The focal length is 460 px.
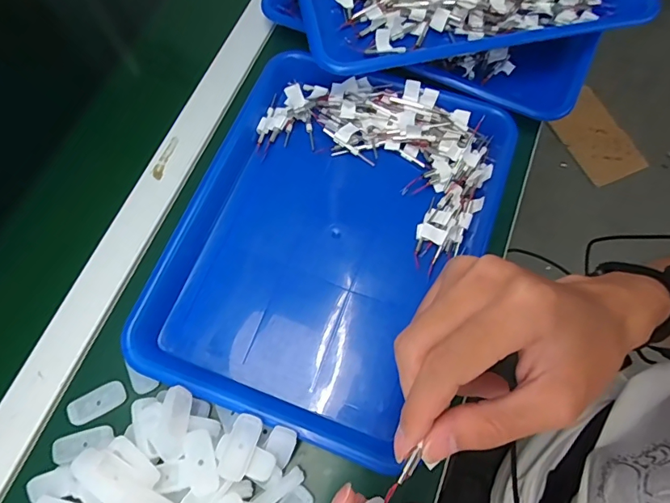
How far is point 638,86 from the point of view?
1.051 metres

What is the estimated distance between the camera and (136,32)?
86.0 centimetres

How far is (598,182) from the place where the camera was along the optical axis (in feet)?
3.612

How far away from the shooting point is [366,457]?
31.8 centimetres

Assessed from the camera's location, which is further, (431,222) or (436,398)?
(431,222)

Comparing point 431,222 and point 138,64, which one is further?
point 138,64

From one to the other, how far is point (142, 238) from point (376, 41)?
0.908 ft

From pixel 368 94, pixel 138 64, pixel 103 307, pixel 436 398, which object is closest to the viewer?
pixel 436 398

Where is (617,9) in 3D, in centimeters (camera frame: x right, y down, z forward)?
(25.7, -22.1, 42.2)

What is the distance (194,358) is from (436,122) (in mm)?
293

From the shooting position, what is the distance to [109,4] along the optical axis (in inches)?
31.65

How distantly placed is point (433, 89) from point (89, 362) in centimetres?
37.7

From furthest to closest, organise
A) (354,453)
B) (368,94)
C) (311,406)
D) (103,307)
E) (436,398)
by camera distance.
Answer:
(368,94) → (103,307) → (311,406) → (354,453) → (436,398)

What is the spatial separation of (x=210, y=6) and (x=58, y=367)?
0.645 m

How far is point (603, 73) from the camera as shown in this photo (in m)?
1.049

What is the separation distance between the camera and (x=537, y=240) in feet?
3.634

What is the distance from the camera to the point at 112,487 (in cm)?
30.2

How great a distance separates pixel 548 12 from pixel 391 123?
0.581 feet

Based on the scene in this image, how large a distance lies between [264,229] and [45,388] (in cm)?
21.3

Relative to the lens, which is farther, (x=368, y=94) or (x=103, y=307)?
(x=368, y=94)

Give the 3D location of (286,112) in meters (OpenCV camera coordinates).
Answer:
(-0.046, -0.133, 0.438)

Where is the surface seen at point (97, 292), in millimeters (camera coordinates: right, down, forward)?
(-204, 35, 393)

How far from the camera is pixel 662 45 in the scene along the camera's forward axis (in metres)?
1.019
